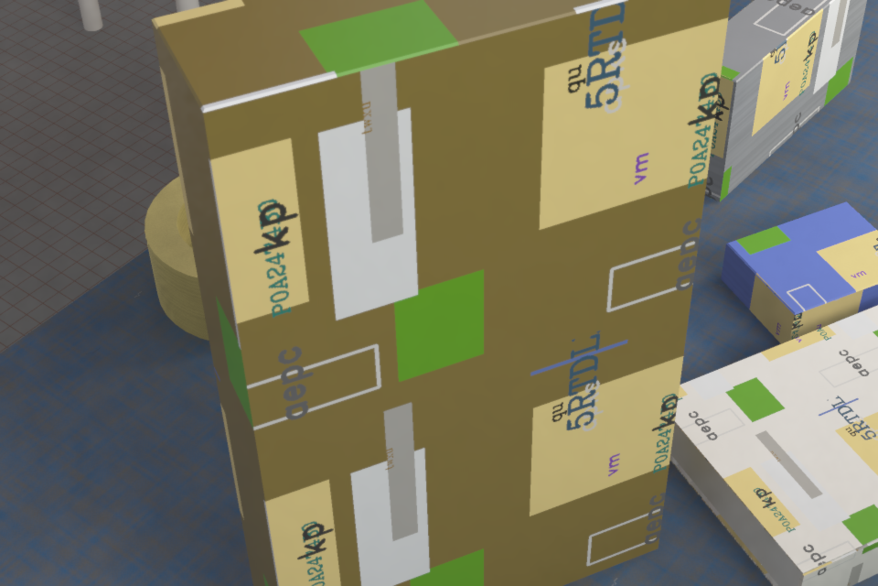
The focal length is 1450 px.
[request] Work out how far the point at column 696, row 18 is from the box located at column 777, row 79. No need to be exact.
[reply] about 410mm
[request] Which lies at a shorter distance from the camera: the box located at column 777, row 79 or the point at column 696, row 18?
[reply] the point at column 696, row 18
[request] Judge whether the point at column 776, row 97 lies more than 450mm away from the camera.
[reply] yes
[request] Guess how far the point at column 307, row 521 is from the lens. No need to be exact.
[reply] about 584mm
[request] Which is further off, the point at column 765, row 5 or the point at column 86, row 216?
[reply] the point at column 86, row 216
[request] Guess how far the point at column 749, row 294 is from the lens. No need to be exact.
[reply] about 827mm
